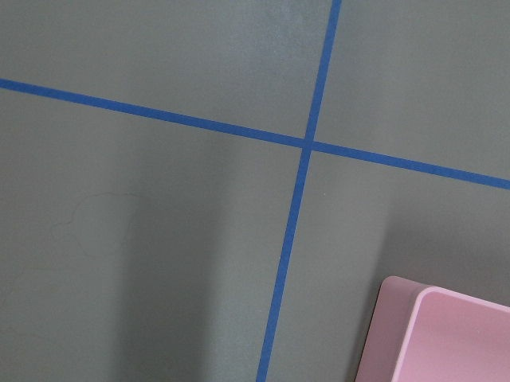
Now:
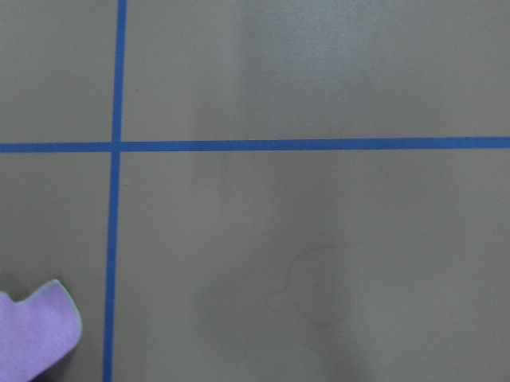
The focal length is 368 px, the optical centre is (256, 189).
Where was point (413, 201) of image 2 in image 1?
[188, 169]
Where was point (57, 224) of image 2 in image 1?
out of view
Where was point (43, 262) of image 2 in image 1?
out of view
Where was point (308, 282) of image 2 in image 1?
[90, 220]
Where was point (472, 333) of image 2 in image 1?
[209, 280]
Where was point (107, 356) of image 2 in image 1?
out of view
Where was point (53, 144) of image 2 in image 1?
out of view
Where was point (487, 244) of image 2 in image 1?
[235, 213]
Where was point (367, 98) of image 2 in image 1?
[171, 78]
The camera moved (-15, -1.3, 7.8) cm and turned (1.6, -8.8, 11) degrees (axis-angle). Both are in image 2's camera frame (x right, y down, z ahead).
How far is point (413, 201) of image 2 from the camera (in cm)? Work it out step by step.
Match in image 1: (188, 169)
Lens distortion: small
With the camera's turn undone = (188, 169) rotated by (-1.6, 8.8, -11) degrees = (243, 187)
Parallax in x = 243 - 413 = -170 px
Pixels from centre = 243 - 256 = -13 px
Depth = (focal length × move right - pixels from centre × move ahead) / parallax = (368 × (-15) - (-13) × 7.8) / (-170) = (-5520 - (-101.4)) / (-170) = -5418.6 / (-170) = 31.9 cm
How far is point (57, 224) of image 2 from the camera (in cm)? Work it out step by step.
Match in image 1: out of view, so can't triangulate
Depth by eye ≈ 37.1 cm
